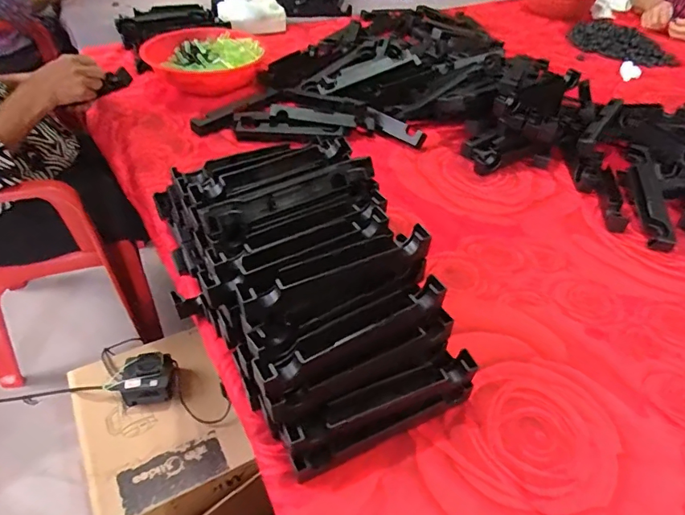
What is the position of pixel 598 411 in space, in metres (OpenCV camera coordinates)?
(0.272, 0.164, 0.501)

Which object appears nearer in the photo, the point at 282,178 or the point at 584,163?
the point at 282,178

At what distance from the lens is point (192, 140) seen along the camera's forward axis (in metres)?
0.910

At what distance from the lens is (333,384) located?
43.9 centimetres

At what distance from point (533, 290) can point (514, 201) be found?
0.204 m

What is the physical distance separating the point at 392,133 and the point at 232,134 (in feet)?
1.013

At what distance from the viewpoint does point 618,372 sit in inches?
21.28

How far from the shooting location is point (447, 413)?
19.59 inches

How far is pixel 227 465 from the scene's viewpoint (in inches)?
29.78

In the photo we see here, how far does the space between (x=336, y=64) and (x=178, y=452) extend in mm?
840

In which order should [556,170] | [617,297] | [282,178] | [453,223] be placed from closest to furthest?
1. [282,178]
2. [617,297]
3. [453,223]
4. [556,170]

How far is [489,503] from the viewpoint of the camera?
0.435 meters

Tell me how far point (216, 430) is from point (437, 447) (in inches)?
18.05

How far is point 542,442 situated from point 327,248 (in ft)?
0.958

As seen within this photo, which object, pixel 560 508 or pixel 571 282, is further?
pixel 571 282

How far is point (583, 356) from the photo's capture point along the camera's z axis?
0.556m

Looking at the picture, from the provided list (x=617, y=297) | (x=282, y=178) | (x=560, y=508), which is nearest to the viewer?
(x=560, y=508)

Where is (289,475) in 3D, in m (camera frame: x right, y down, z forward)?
(-0.049, 0.204, 0.443)

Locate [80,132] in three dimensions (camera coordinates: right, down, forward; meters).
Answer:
(-0.581, -0.277, 1.048)

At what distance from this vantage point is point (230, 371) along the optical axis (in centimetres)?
52.6

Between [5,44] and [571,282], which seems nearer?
[571,282]

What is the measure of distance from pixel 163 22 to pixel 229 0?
0.803 feet

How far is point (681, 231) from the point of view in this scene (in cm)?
71.5
